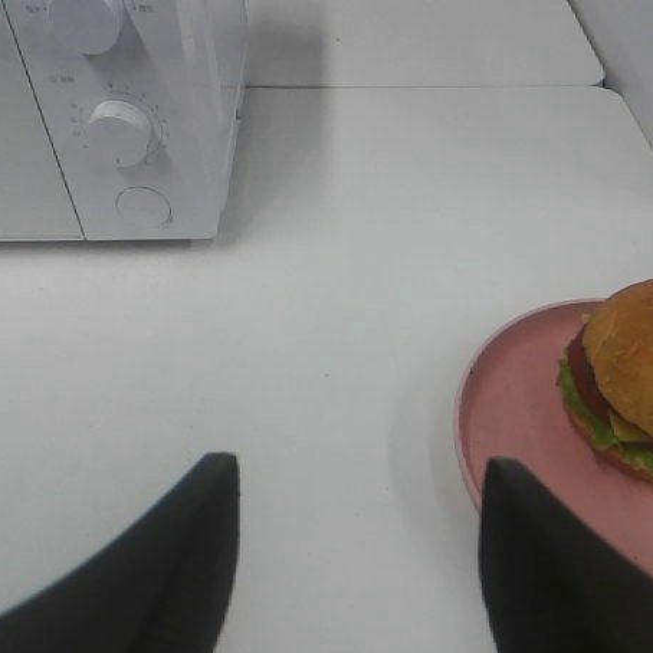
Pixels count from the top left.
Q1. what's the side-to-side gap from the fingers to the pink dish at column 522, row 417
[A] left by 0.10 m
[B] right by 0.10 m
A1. B

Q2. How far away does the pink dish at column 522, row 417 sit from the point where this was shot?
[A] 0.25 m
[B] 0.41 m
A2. B

